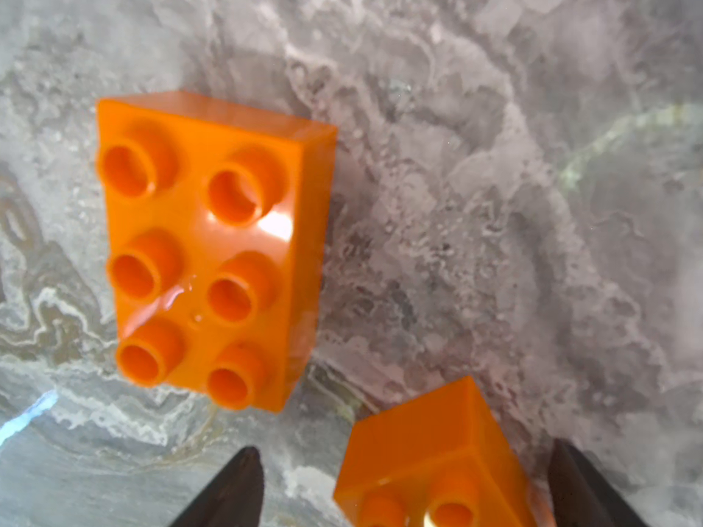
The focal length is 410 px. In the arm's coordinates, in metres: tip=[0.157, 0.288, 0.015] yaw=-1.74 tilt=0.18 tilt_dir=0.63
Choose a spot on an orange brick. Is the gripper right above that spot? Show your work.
Orange brick: pixel (440, 487)
Spot straight below the gripper: (405, 471)
Offset right in the picture ≈ 0.009 m
Offset up in the picture ≈ 0.014 m (measured in the arm's xy plane; from this camera angle, the point appears below the landing spot)
Picture right, in the arm's axes = (cos(yaw), sin(yaw)) = (cos(-1.74), sin(-1.74)) = (-0.168, -0.986)
Picture up, in the arm's axes = (-sin(yaw), cos(yaw)) = (0.986, -0.168)
Move = offset right × picture right + offset up × picture up = 0.009 × (-0.168, -0.986) + 0.014 × (0.986, -0.168) = (0.012, -0.011) m
Goal = tip + move = (0.157, 0.288) + (0.012, -0.011) = (0.169, 0.277) m
Length of the move = √(0.012² + (-0.011)²) = 0.016 m
Lined up (within 0.02 m)? 0.016 < 0.02, so yes
